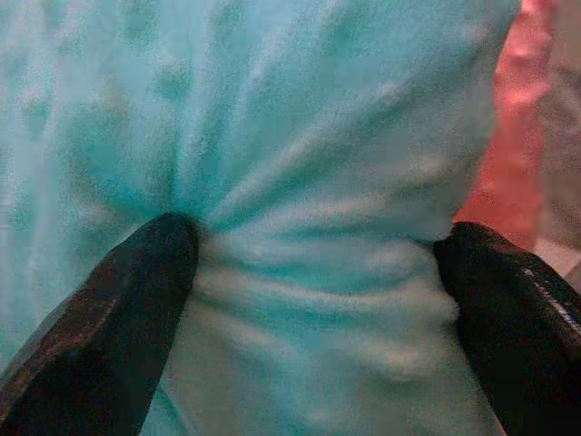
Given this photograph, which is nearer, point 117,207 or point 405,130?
point 405,130

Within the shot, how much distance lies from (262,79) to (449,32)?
37 mm

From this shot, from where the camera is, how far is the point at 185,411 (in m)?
0.088

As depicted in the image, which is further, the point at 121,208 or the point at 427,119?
the point at 121,208

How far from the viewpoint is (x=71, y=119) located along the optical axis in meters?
0.091

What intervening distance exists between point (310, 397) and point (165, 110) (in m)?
0.075

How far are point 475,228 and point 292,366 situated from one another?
5.3 cm

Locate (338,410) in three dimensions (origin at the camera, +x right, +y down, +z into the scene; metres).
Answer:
(0.010, 0.044, 0.080)

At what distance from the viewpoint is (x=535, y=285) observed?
0.221 feet

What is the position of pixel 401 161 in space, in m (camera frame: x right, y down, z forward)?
(0.023, -0.010, 0.076)

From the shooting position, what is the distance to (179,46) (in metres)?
0.090

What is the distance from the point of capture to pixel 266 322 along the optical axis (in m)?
0.088

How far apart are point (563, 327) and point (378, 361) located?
35 mm

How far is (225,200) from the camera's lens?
0.092m

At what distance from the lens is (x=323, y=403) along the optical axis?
81mm

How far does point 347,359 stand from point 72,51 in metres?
0.101

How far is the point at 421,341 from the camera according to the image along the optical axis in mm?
82

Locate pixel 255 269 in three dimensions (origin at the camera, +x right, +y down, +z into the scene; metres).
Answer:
(-0.009, 0.014, 0.090)

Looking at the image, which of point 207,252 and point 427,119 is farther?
point 207,252

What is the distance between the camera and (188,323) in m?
0.092

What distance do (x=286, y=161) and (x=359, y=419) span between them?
5.9 cm
